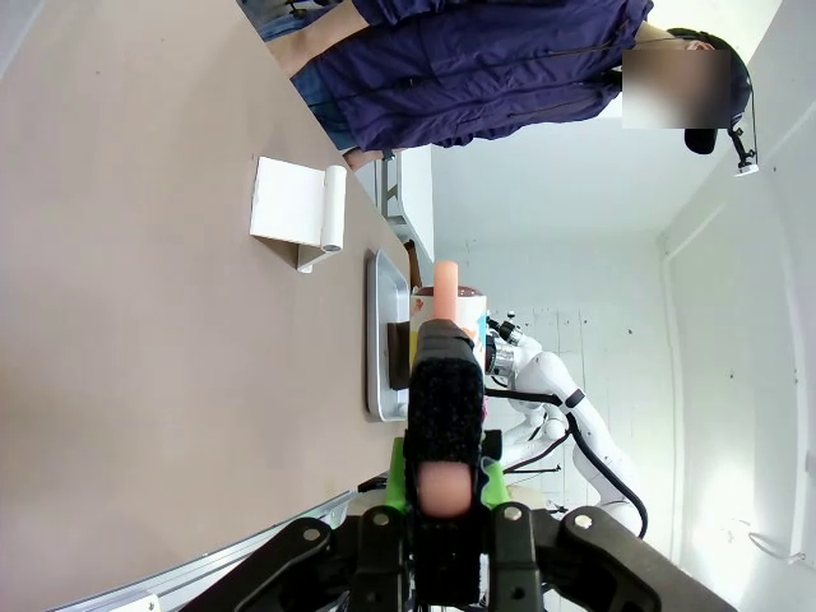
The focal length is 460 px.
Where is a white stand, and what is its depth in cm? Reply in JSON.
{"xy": [298, 200], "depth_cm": 52.6}
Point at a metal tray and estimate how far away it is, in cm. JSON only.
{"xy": [380, 286], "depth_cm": 92.7}
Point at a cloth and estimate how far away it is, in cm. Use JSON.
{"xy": [443, 73], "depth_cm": 79.6}
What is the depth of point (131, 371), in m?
0.313
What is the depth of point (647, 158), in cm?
288.7
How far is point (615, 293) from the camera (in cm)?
372.6
